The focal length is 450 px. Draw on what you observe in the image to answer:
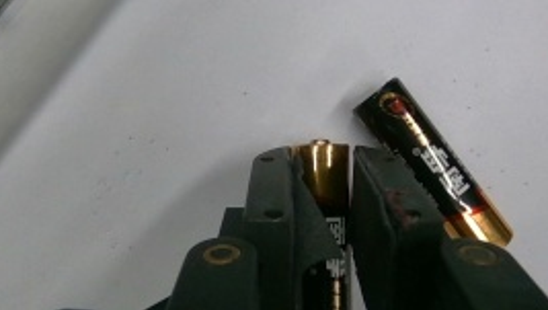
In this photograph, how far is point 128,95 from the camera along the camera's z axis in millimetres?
113

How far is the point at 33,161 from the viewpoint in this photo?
10.9 cm

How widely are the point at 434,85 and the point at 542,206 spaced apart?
0.150ft

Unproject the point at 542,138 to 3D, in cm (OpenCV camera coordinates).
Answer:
(7.5, -0.5, 12.4)

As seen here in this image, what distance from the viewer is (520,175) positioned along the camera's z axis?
0.401 feet

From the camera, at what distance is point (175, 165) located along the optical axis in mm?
113

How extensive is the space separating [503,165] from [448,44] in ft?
0.12

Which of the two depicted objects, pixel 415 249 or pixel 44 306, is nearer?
pixel 415 249

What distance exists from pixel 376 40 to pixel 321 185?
0.05 m

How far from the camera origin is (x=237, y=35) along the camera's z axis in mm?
116

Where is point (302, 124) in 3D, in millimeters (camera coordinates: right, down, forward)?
(7, -8, 117)

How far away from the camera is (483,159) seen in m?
0.12

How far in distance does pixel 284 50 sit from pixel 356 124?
0.089ft

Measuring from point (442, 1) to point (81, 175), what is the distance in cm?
10.6

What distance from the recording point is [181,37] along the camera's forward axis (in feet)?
0.38

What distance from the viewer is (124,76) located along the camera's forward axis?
0.370 ft

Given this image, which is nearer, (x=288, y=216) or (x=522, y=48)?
(x=288, y=216)

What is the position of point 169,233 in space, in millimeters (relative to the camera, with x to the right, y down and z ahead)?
(-26, 20, 111)

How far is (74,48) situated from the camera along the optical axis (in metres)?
0.11

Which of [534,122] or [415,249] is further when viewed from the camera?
[534,122]

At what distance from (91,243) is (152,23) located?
5.7cm
